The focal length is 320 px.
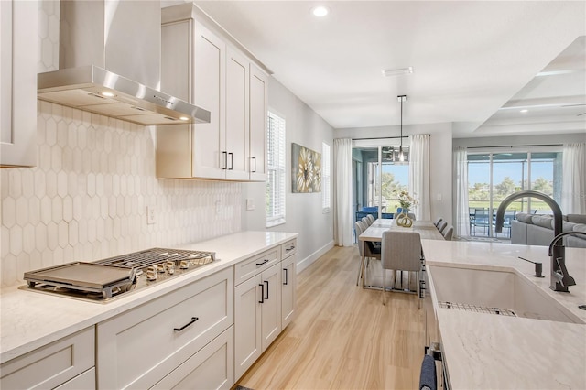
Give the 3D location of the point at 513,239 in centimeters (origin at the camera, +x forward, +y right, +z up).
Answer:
(650, 442, -89)

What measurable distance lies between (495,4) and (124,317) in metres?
3.02

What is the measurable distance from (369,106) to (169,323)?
4699 mm

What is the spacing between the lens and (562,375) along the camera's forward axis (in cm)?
64

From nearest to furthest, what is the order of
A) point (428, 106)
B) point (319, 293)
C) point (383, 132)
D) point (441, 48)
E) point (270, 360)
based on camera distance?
point (270, 360) → point (441, 48) → point (319, 293) → point (428, 106) → point (383, 132)

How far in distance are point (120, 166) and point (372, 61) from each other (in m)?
2.70

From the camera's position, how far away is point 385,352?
258 centimetres

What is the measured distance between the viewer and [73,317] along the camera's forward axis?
1.07 meters

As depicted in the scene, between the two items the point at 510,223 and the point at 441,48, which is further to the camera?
the point at 510,223

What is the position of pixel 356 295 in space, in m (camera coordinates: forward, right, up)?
(3.92, 0.77, -1.21)

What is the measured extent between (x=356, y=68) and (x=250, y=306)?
2.77 meters

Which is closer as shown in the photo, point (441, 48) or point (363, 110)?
point (441, 48)

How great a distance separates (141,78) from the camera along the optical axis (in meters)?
1.75

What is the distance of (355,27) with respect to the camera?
2686mm

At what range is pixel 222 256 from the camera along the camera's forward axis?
2006mm

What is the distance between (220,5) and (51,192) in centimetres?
173

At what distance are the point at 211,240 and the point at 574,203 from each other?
29.4 ft

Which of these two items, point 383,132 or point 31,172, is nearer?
point 31,172

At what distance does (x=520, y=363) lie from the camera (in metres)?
0.68

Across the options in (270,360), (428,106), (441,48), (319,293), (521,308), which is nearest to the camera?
(521,308)

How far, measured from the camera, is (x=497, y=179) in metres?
8.40

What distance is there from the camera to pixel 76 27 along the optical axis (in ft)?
5.15

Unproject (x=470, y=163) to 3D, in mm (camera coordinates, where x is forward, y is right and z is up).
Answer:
(8594, 4706, 839)
